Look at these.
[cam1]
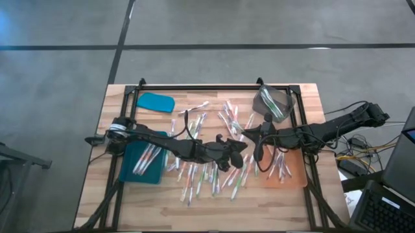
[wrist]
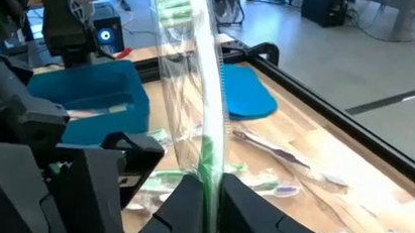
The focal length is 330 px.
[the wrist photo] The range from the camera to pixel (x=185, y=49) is 0.10 m.
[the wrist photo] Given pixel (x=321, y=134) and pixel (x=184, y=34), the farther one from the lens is pixel (x=321, y=134).
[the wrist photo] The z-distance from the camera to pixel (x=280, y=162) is 0.47 m.
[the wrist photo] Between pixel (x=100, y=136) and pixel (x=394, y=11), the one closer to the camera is pixel (x=100, y=136).
